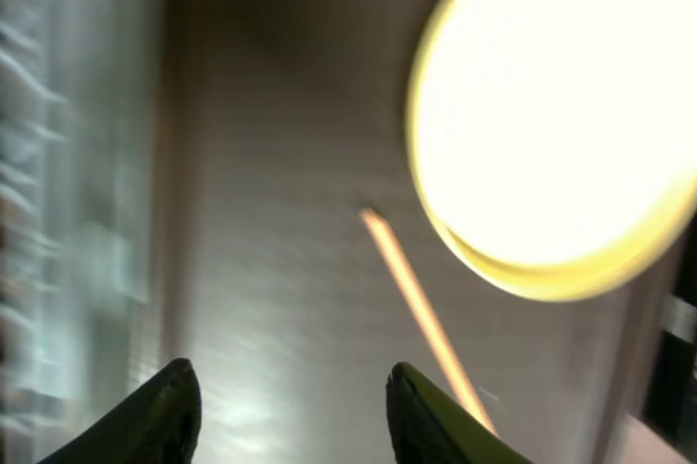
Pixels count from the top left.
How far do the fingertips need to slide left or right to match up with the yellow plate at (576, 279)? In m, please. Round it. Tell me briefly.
I'd say 0.16 m right.
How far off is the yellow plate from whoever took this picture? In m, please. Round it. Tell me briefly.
I'd say 0.24 m.
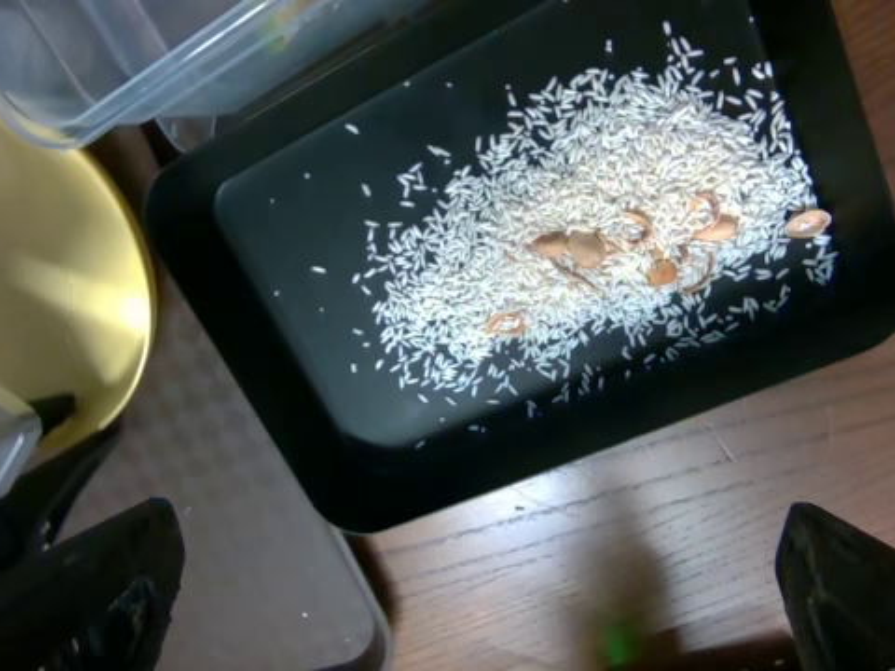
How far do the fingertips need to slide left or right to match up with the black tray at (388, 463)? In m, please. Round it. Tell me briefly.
I'd say 0.04 m left.
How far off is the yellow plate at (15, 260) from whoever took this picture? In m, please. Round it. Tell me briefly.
I'd say 0.30 m.
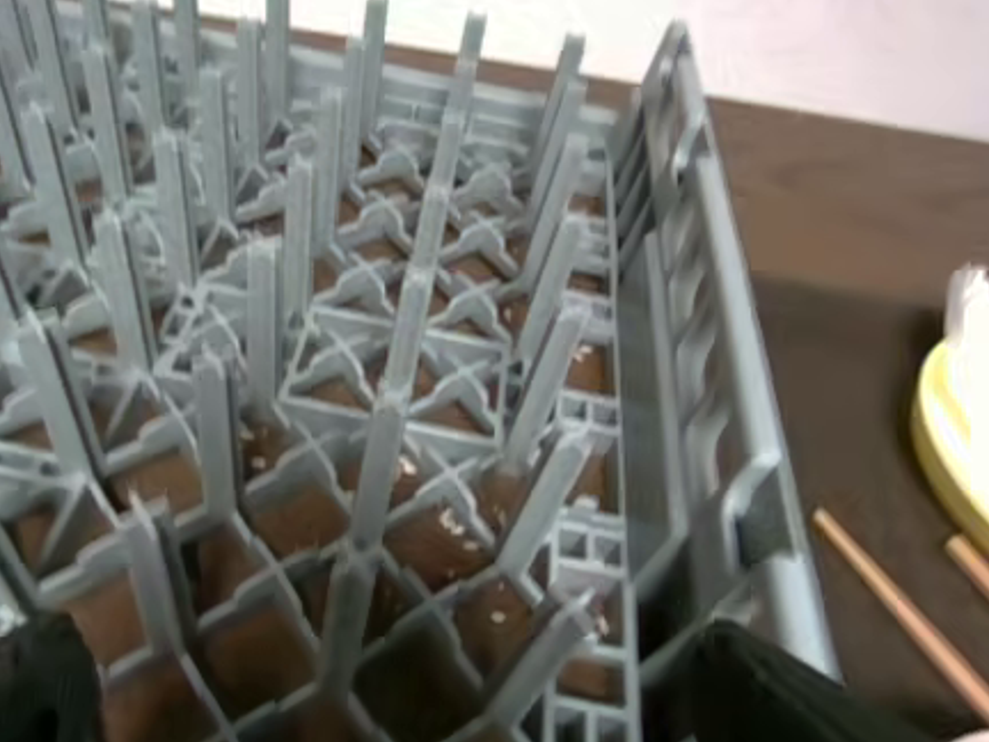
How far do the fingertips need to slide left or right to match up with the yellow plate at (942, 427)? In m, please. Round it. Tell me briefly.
I'd say 0.25 m right.
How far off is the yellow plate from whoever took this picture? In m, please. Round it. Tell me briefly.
I'd say 0.33 m.
